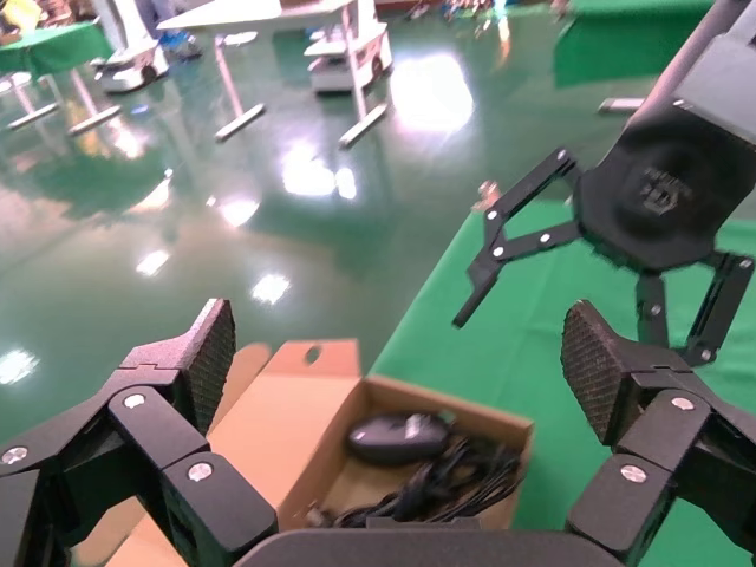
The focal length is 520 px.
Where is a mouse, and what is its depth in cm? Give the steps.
Position in the image: (396, 434)
Endpoints: (348, 444), (450, 435)
Size in the image = √((450 - 348)² + (444 - 435)²) = 102 px
True size ≈ 10.5 cm
Depth = focal length · true size / size in the image = 520 · 10.5 / 102 = 53.5 cm
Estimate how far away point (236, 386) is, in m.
0.644
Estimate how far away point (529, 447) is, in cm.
47.2
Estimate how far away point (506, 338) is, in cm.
61.7
